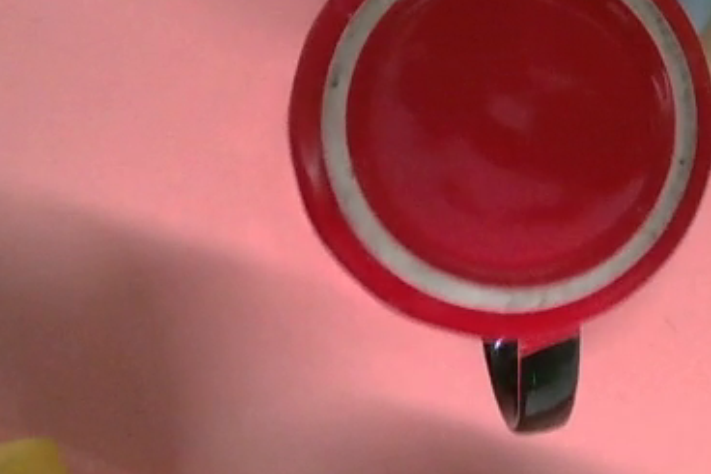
Which lateral direction decreases the gripper's distance from the red mug?
Right.
From the red mug, which vertical direction in the image leads to the pink tray seen at column 62, row 204? Say up or down.
Down.
Which way, left or right, should the pink tray seen at column 62, row 204 be dragged across the image to reach the red mug?
Right.
The red mug is the target. Does the pink tray seen at column 62, row 204 need to go farther from the camera or closer to it to reach it? Answer with one word.
Closer.
